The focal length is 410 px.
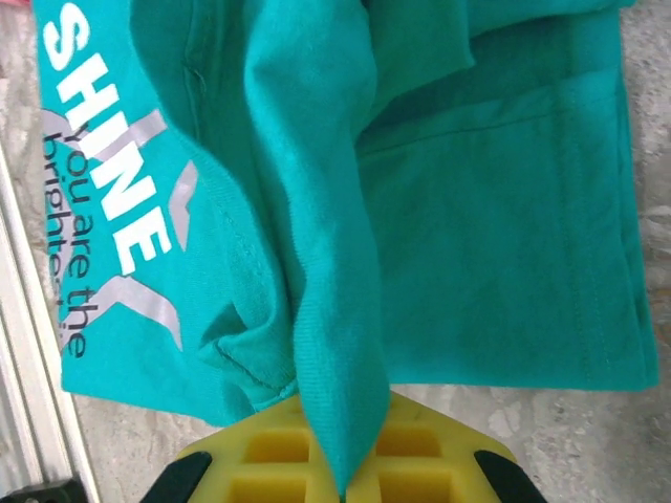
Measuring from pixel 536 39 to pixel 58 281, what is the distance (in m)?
0.251

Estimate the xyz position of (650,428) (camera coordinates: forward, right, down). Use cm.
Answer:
(15.4, 11.9, 6.7)

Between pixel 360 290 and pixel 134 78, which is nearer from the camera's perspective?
pixel 360 290

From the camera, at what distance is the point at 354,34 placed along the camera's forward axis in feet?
0.268

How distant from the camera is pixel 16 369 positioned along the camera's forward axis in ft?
0.912

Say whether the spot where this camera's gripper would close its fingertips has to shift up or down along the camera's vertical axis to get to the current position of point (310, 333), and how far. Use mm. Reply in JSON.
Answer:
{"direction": "up", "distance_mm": 23}

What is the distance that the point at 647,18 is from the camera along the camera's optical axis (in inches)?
5.83

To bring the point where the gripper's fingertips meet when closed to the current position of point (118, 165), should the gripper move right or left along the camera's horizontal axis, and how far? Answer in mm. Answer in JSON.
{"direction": "left", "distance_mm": 109}

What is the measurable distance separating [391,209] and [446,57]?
0.062 meters

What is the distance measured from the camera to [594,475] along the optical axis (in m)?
0.161

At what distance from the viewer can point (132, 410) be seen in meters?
0.243

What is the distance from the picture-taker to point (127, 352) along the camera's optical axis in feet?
0.640

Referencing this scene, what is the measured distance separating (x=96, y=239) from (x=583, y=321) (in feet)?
0.739

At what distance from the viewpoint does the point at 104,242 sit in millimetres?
205

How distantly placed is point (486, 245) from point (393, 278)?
0.135ft

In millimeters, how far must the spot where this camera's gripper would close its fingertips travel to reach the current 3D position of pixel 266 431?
26

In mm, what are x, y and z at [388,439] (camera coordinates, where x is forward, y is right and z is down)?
(72, 9, 33)

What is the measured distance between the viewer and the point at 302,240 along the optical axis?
0.221 ft

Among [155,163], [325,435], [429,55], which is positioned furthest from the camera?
[155,163]

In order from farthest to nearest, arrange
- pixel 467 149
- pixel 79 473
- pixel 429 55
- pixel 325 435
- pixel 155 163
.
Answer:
pixel 79 473 → pixel 155 163 → pixel 467 149 → pixel 429 55 → pixel 325 435

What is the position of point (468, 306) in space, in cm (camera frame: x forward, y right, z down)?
(17.0, 5.4, 2.3)

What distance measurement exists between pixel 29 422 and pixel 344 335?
31.7 cm

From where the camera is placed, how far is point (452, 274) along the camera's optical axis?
6.75 inches

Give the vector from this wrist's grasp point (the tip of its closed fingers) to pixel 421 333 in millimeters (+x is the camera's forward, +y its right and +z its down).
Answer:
(83, 36, 0)

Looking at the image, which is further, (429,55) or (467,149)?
(467,149)

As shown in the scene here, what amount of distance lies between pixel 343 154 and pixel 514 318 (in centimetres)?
12.1

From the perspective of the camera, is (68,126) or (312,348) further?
(68,126)
